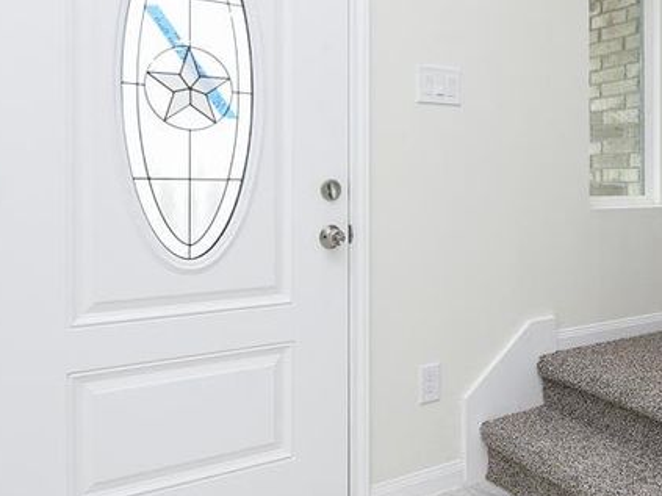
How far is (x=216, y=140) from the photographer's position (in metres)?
1.93

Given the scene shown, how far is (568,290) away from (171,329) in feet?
4.88

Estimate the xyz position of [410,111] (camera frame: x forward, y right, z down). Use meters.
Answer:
(2.17, 0.27, -0.45)

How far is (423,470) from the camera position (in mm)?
2290

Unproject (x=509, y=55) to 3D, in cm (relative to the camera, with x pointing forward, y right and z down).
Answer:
(234, 65, -70)

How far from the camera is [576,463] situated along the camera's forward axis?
6.57ft

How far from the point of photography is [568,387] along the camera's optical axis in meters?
2.34

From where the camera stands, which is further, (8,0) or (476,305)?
(476,305)

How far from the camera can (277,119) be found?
1990mm

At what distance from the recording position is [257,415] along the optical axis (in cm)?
204

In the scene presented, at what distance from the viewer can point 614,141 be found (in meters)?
2.85

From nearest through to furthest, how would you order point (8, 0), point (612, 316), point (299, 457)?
point (8, 0), point (299, 457), point (612, 316)

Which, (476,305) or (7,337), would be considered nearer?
(7,337)

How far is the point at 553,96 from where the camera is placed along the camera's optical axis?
2450 millimetres

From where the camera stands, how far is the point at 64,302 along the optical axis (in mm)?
1819

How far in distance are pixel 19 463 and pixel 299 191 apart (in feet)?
3.14

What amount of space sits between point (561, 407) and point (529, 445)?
296 millimetres

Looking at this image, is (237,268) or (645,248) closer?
(237,268)

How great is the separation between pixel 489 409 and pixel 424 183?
829mm

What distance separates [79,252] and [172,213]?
0.24m

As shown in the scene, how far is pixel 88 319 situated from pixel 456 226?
1152 mm

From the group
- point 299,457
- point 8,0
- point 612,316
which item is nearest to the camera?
point 8,0

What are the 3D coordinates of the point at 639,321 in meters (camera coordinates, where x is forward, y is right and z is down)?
(2.74, 1.31, 0.31)
